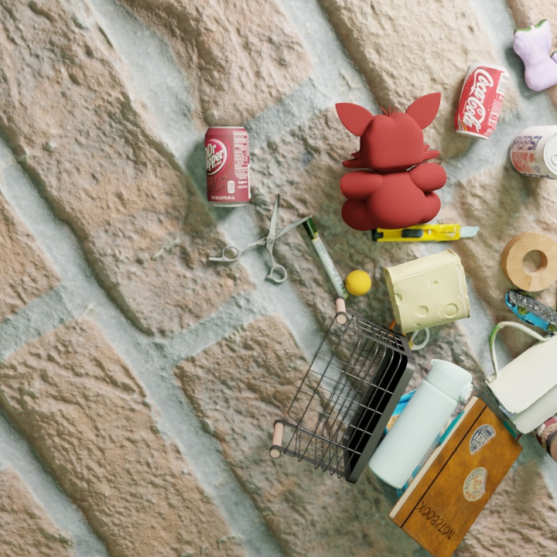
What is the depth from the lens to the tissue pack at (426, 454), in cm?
116.9
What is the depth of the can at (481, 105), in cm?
106.9
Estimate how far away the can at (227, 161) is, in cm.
104.6
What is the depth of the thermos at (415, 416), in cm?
109.5
